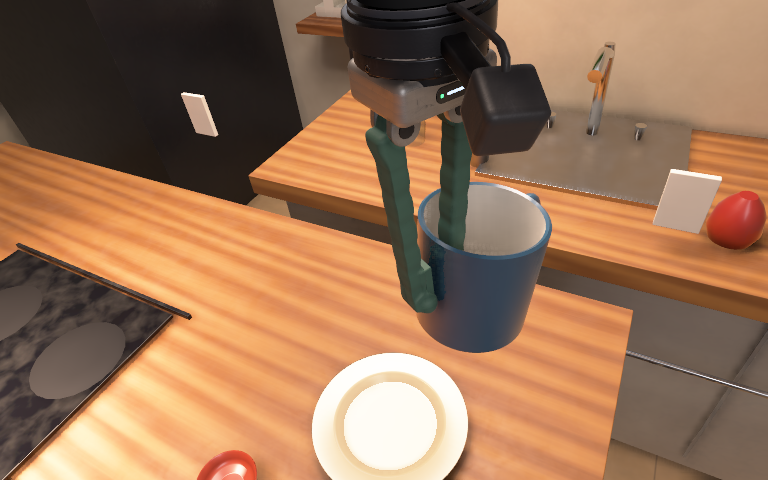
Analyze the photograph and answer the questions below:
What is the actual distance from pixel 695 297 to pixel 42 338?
4.745 feet

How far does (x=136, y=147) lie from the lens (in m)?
2.43

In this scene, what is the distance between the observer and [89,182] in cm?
157.9

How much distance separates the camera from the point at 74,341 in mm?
1040

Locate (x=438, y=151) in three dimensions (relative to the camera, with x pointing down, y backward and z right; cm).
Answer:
(-28.4, -154.1, 17.5)

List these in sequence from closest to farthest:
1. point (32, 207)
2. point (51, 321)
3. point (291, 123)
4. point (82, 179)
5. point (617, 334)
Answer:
point (617, 334) → point (51, 321) → point (32, 207) → point (82, 179) → point (291, 123)

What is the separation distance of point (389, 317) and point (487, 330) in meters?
0.70

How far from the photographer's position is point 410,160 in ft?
4.98

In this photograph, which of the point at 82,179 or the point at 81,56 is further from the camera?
the point at 81,56

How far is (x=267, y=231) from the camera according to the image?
4.228 ft

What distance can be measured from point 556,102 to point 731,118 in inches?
19.70

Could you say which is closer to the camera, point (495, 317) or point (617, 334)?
point (495, 317)

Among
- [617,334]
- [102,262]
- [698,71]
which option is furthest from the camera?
[698,71]

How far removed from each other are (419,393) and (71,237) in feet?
3.61

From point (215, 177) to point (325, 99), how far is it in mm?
915

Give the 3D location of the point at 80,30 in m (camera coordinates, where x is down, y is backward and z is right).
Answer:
(-0.892, -2.046, -1.292)

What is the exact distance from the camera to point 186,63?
239.1 cm

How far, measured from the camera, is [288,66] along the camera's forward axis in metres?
3.07

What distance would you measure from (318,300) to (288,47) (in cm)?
242.4

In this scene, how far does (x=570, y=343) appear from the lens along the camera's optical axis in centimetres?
93.1

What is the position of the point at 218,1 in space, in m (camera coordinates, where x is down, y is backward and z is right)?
(-1.227, -2.473, -0.852)

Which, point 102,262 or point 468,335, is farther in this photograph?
point 102,262

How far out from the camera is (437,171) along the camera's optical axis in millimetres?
1456
